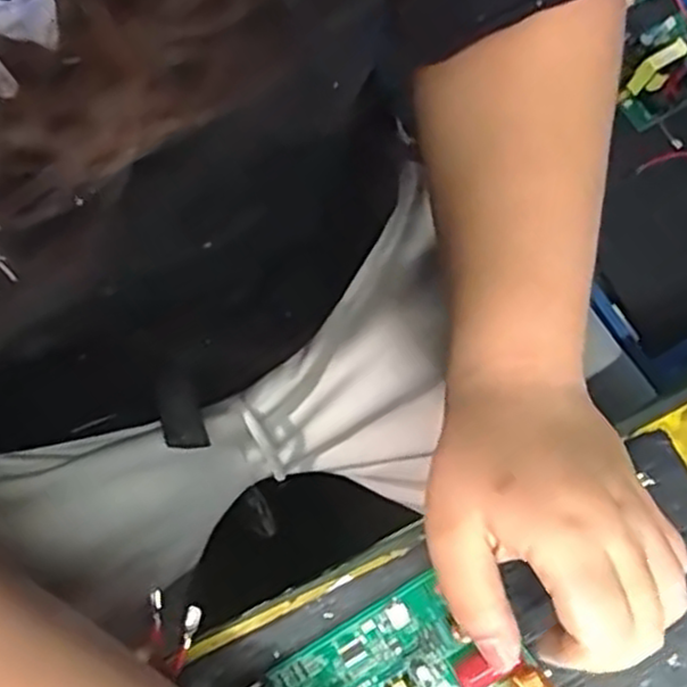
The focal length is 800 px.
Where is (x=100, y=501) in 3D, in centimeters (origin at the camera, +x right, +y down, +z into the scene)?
(-14.6, 9.6, 48.4)

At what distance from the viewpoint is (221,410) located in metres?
0.486

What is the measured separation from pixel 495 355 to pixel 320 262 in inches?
5.58

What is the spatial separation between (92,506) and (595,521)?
0.313 meters

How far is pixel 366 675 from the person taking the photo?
0.332 meters

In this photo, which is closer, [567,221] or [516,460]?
[516,460]

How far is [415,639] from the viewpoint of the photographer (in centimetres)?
33.6

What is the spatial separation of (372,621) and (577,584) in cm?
10.0

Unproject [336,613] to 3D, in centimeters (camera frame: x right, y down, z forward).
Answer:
(-0.3, 11.9, 34.2)

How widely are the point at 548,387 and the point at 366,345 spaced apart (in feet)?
0.644

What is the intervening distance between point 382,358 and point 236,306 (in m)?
0.109

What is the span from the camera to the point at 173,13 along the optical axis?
25.2cm

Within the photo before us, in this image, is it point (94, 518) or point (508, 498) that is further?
point (94, 518)

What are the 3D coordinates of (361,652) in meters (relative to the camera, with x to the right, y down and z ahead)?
(0.008, 0.134, 0.335)

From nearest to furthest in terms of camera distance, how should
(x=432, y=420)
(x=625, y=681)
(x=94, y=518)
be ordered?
(x=625, y=681), (x=94, y=518), (x=432, y=420)

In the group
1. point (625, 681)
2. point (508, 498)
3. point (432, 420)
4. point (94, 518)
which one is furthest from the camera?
point (432, 420)

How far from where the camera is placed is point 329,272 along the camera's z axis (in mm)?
453

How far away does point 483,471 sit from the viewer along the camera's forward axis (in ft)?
1.009

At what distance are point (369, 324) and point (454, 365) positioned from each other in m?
0.165

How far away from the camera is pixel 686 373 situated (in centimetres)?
66.3

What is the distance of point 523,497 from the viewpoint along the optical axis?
29.6 cm

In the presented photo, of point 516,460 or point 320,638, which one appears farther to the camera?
point 320,638

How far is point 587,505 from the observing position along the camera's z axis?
0.292 meters
